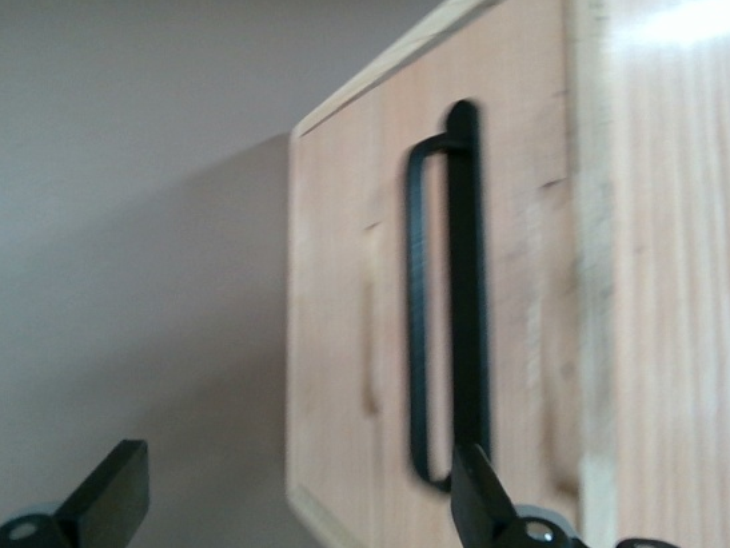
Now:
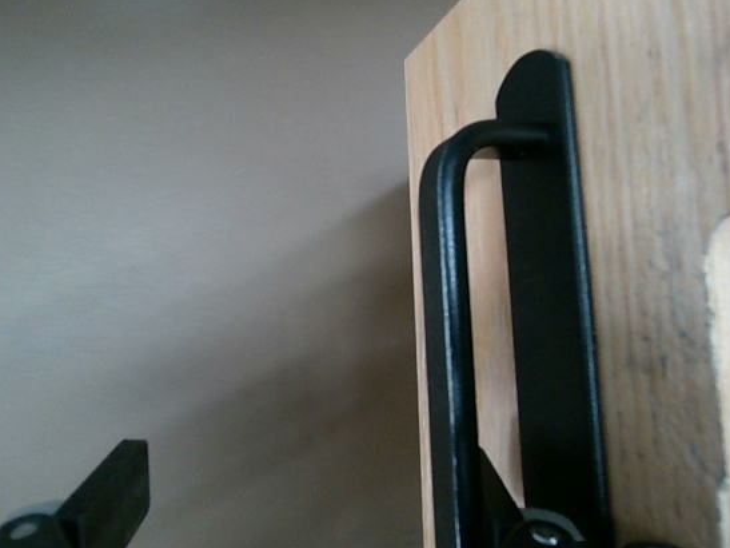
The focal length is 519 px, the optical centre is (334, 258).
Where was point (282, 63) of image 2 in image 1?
[120, 34]
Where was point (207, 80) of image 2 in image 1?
[46, 42]
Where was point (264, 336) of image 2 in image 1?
[90, 270]
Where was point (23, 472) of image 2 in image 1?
out of view
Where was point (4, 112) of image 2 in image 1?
out of view
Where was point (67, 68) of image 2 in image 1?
out of view
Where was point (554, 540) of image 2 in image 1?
on the gripper
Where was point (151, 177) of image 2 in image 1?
out of view
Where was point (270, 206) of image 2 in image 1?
[102, 159]
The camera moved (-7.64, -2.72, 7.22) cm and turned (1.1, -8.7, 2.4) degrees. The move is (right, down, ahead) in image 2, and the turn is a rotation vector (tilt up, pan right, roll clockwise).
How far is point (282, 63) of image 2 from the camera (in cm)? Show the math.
Match in image 1: (120, 34)
Lens distortion: small
With the camera's turn undone = (120, 34) rotated by (-1.1, 8.7, -2.4) degrees = (200, 63)
Parallax in x = 200 - 282 = -82 px
Pixels from centre = 200 - 334 = -134 px
Depth = (focal length * move right - pixels from centre * move ahead) / parallax = (519 * (-7.64) - (-134) * 7.22) / (-82) = (-3965.16 - (-967.48)) / (-82) = -2997.68 / (-82) = 36.6 cm
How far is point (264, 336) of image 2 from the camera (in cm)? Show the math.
Match in image 1: (90, 270)
Lens distortion: small
With the camera's turn undone = (90, 270) rotated by (-1.1, 8.7, -2.4) degrees = (181, 287)
Parallax in x = 181 - 264 = -83 px
Pixels from centre = 181 - 334 = -153 px
Depth = (focal length * move right - pixels from centre * move ahead) / parallax = (519 * (-7.64) - (-153) * 7.22) / (-83) = (-3965.16 - (-1104.66)) / (-83) = -2860.5 / (-83) = 34.5 cm
